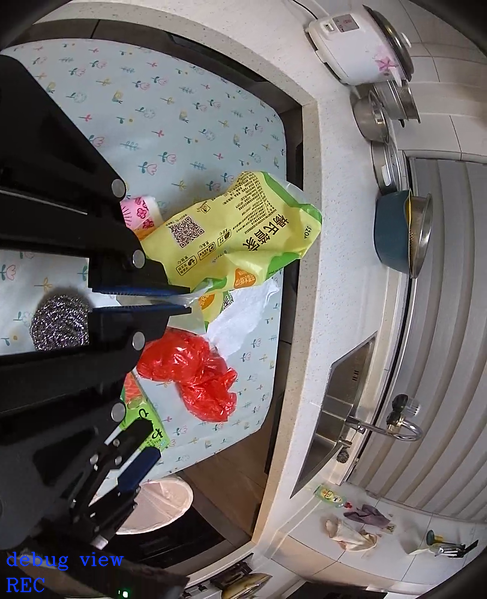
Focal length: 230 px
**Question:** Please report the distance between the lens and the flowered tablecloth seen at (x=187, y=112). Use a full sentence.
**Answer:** The estimated depth of the flowered tablecloth seen at (x=187, y=112) from the camera is 0.232 metres.

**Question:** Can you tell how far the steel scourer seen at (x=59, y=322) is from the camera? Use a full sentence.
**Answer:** The picture puts the steel scourer seen at (x=59, y=322) at a depth of 0.154 metres.

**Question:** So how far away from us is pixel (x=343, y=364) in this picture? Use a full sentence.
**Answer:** Pixel (x=343, y=364) is at a depth of 0.828 metres.

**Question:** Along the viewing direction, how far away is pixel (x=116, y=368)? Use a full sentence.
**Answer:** Pixel (x=116, y=368) lies at roughly 0.065 metres from the camera.

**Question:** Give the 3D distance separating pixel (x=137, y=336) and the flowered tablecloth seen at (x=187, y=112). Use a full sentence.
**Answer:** The distance from pixel (x=137, y=336) to the flowered tablecloth seen at (x=187, y=112) is 0.316 metres.

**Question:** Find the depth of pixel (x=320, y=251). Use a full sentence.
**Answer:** Relative to the camera, pixel (x=320, y=251) sits at a depth of 0.367 metres.

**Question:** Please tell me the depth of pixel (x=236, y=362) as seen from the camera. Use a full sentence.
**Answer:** Relative to the camera, pixel (x=236, y=362) sits at a depth of 0.368 metres.

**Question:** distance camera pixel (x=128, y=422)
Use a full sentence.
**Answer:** The z-distance from the camera to pixel (x=128, y=422) is 0.221 metres.

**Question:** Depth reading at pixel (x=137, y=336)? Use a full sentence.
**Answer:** The camera depth at pixel (x=137, y=336) is 0.077 metres.

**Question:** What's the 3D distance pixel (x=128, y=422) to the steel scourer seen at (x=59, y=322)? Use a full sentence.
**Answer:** The 3D distance between pixel (x=128, y=422) and the steel scourer seen at (x=59, y=322) comes to 0.145 metres.

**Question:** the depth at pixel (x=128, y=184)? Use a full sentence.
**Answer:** The range from the camera to pixel (x=128, y=184) is 0.209 metres.

